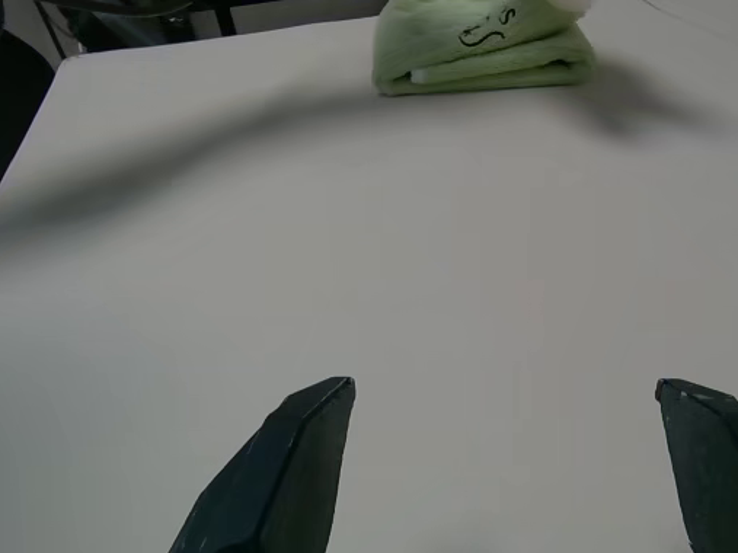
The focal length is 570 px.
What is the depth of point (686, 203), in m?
0.318
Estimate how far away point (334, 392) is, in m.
0.115
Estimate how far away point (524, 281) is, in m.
0.266
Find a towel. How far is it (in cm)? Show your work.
Location: (433, 44)
Edges: (374, 47), (590, 47)
Apparent size = 590 − 374 = 216 px
Physical size ≈ 17.0 cm
Distance from the camera = focal length × physical size ÷ apparent size = 570 × 17.0 ÷ 216 = 44.9 cm
